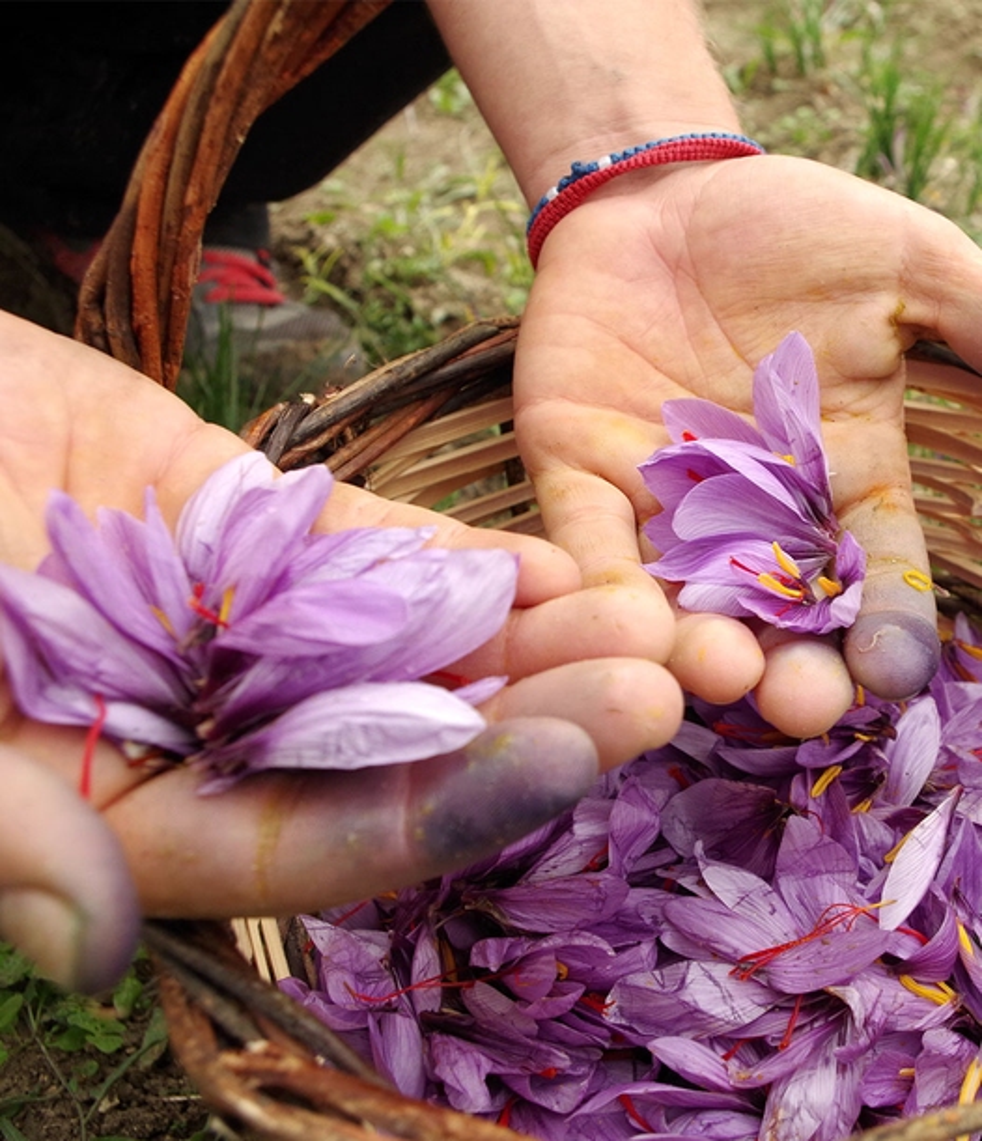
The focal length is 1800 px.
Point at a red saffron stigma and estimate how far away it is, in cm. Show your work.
Pixel: (816, 932)
Edges: (730, 973), (867, 906)
Apparent size = √((867 − 730)² + (973 − 906)²) = 153 px
True size ≈ 3.1 cm
Distance = focal length × true size ÷ apparent size = 1800 × 3.1 ÷ 153 = 36.5 cm
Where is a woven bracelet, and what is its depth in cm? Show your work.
Pixel: (622, 165)
Edges: (529, 219), (743, 135)
Apparent size = √((743 − 529)² + (219 − 135)²) = 230 px
True size ≈ 5.7 cm
Distance = focal length × true size ÷ apparent size = 1800 × 5.7 ÷ 230 = 44.6 cm
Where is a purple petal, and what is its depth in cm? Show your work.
Pixel: (350, 731)
Edges: (200, 760), (476, 712)
Apparent size = √((476 − 200)² + (760 − 712)²) = 280 px
True size ≈ 4.6 cm
Distance = focal length × true size ÷ apparent size = 1800 × 4.6 ÷ 280 = 29.6 cm
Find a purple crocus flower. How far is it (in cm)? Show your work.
Pixel: (757, 505)
Edges: (757, 370), (775, 624)
Apparent size = √((775 − 757)² + (624 − 370)²) = 255 px
True size ≈ 5.3 cm
Distance = focal length × true size ÷ apparent size = 1800 × 5.3 ÷ 255 = 37.4 cm
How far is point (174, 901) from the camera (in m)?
0.294
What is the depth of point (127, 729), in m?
0.303
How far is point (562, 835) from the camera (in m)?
0.395
